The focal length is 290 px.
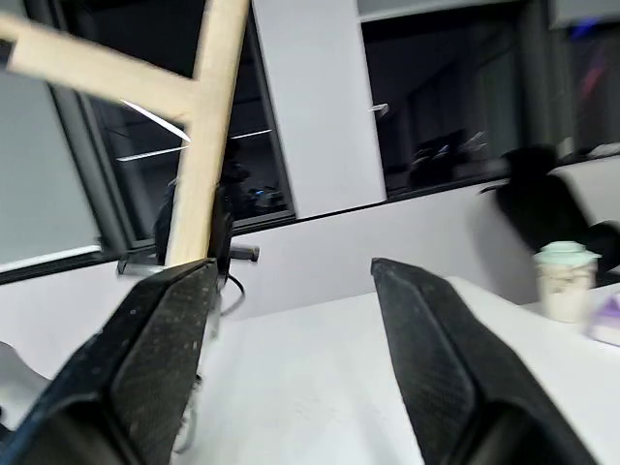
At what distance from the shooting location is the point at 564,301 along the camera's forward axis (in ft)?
1.940

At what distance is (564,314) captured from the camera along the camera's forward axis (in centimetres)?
59.9

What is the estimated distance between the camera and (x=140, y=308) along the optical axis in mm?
65

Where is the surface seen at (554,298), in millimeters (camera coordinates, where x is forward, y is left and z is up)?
(604, -520, -100)

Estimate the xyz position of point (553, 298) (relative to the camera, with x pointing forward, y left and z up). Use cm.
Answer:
(60.6, -51.9, -10.0)

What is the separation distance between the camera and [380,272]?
0.303 ft

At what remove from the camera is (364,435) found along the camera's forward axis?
1.428 feet

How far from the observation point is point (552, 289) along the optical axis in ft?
1.973

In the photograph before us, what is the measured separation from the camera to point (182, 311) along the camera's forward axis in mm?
76

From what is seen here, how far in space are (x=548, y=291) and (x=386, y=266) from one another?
0.717m

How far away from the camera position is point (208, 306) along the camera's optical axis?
0.318 feet

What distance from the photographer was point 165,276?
3.00 inches

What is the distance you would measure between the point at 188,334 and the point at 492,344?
0.234 ft

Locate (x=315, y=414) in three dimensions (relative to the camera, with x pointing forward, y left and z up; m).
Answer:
(0.499, -0.023, -0.277)

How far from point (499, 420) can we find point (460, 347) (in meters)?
0.013

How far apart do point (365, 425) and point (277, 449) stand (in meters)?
0.139

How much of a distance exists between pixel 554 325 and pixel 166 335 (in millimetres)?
780
